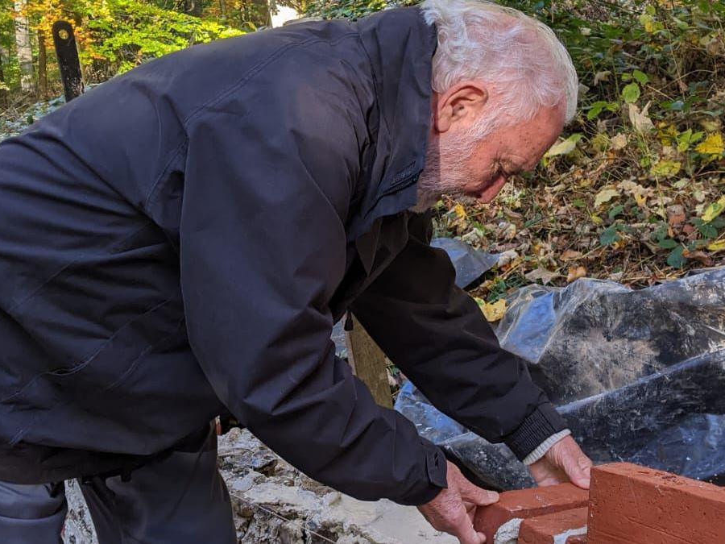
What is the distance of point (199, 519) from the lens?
92.9 inches

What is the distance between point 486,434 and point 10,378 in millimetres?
1256

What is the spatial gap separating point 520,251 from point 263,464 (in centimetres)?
227

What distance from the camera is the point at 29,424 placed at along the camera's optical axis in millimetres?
1910

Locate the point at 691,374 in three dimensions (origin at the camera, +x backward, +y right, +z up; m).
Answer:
(-2.63, 1.03, -0.32)

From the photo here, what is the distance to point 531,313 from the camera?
3.38 meters

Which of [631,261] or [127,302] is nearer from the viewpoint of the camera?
[127,302]

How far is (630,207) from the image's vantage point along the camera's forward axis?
4.88 m

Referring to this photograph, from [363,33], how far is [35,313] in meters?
0.93

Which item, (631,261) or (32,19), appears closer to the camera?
(631,261)

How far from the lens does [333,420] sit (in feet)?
5.64

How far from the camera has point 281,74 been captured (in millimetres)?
1680

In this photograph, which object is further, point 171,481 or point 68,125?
point 171,481

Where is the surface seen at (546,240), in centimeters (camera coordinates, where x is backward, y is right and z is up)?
(-509, 111, 19)

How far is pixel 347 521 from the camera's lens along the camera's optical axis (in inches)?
113

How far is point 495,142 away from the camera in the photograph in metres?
1.87

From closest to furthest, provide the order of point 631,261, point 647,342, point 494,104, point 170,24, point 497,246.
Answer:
point 494,104 < point 647,342 < point 631,261 < point 497,246 < point 170,24

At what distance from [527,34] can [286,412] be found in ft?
3.11

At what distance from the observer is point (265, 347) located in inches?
62.2

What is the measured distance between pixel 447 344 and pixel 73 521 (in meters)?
2.12

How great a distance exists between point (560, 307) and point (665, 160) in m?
2.22

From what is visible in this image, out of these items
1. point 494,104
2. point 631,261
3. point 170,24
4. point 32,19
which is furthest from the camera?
point 32,19

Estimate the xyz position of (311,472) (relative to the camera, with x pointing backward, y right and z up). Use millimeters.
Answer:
(-1778, -106, -417)
